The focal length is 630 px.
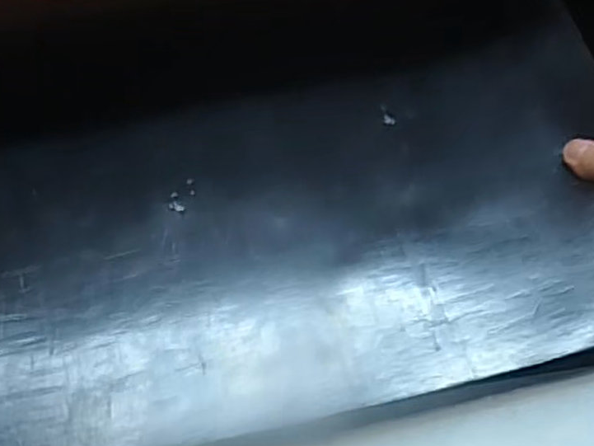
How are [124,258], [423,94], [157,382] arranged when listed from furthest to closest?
[423,94] > [124,258] > [157,382]

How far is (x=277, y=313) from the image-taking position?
0.38 metres

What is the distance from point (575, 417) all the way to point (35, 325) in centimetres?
32.1

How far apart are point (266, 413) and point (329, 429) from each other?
0.121 feet

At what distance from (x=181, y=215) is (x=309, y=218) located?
0.275 ft

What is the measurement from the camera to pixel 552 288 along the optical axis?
386 millimetres

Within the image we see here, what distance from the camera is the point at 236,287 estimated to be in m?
0.39

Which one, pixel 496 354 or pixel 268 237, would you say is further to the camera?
pixel 268 237

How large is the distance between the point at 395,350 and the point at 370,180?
0.395 feet

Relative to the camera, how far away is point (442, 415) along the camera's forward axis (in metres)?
0.36

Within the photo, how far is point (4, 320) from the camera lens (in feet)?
1.23

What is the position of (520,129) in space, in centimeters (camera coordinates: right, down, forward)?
(14.6, -5.9, 44.8)

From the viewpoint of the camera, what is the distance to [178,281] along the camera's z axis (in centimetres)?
39.0

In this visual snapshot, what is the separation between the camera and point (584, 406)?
36.1cm

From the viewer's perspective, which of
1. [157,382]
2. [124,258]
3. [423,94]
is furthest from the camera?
[423,94]

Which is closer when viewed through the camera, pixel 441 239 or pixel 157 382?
pixel 157 382

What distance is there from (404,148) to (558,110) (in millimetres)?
102

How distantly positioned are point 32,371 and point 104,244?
94mm

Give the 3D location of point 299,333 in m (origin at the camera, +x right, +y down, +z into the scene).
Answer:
(0.001, 0.067, 0.376)

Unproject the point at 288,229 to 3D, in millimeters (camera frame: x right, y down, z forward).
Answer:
(-7, 6, 412)

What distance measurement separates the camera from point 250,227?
0.41 metres

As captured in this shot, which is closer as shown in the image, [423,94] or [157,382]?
[157,382]

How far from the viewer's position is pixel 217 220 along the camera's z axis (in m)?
0.41
